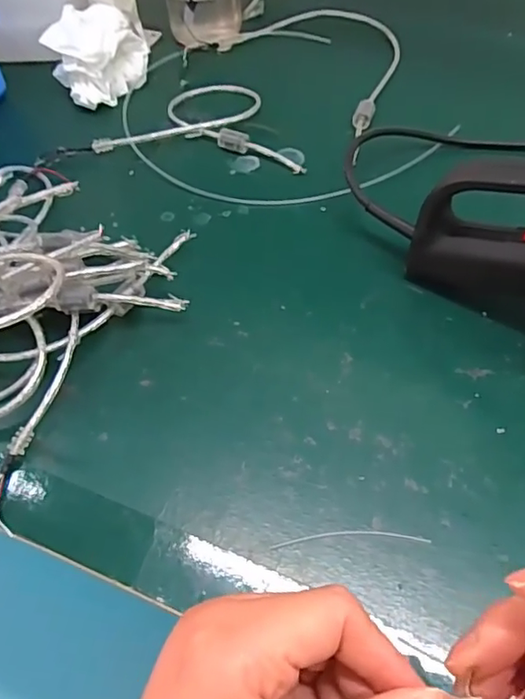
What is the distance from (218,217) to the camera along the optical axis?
45.1 centimetres

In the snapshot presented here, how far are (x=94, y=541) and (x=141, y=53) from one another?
461 millimetres

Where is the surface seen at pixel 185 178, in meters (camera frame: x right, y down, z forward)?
(-0.066, -0.144, 0.479)

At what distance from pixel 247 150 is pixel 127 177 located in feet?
0.35

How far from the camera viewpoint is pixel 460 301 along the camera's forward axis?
1.288 feet

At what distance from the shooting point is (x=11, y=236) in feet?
1.41

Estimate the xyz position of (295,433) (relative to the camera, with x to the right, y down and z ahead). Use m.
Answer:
(0.020, 0.052, 0.338)

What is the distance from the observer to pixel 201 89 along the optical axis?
0.54m

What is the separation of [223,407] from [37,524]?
0.418 ft

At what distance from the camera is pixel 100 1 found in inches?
20.99

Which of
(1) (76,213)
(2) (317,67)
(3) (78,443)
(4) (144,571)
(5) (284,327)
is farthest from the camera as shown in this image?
(2) (317,67)

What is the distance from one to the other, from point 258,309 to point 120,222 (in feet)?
0.47

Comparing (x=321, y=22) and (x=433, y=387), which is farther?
(x=321, y=22)

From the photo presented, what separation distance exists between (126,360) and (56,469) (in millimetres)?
86

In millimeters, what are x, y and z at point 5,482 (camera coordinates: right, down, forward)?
(-151, 78, 323)

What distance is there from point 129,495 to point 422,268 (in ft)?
0.80

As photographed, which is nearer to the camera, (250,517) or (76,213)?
(250,517)

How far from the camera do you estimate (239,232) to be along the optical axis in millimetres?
441

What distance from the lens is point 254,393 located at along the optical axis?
13.98 inches

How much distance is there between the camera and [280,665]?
149mm

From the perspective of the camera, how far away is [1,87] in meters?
0.55

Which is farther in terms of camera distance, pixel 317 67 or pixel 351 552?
pixel 317 67

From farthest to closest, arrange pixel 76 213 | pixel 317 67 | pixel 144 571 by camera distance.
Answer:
pixel 317 67
pixel 76 213
pixel 144 571
